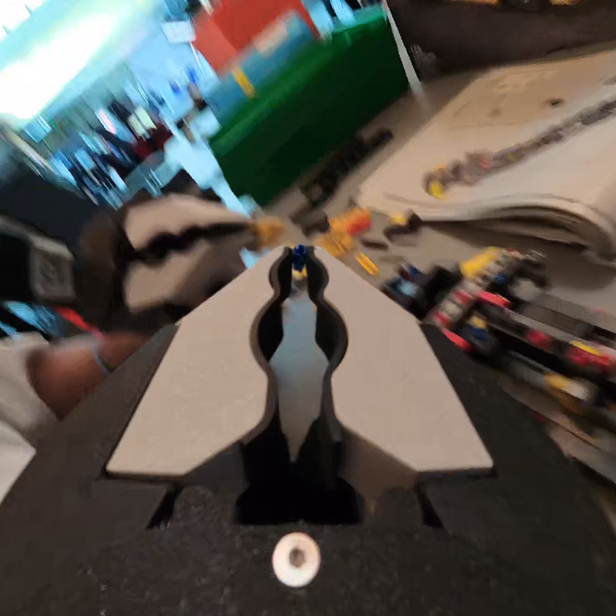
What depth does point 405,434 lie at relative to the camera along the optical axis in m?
0.071

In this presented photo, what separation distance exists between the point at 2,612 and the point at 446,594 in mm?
55

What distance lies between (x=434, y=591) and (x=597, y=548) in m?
0.026

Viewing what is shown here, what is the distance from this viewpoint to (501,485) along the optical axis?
0.208 feet

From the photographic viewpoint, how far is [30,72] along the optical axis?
174.27 inches

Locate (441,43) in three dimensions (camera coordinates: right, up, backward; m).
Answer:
(0.158, 0.314, -0.448)

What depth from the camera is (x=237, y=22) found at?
1.188 m

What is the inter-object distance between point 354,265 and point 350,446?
0.279 meters

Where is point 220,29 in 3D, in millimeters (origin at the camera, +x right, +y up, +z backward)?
(-276, 889, -1191)

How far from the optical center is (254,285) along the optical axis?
11.0 centimetres

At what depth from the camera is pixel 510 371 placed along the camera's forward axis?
0.194 metres

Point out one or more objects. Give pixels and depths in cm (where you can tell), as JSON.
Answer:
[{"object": "open instruction booklet", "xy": [544, 177], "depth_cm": 22.4}, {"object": "small blue pin", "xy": [298, 254]}]

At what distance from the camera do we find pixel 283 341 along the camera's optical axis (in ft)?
1.070

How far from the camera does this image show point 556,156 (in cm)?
23.3

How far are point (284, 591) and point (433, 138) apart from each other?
43.0 cm
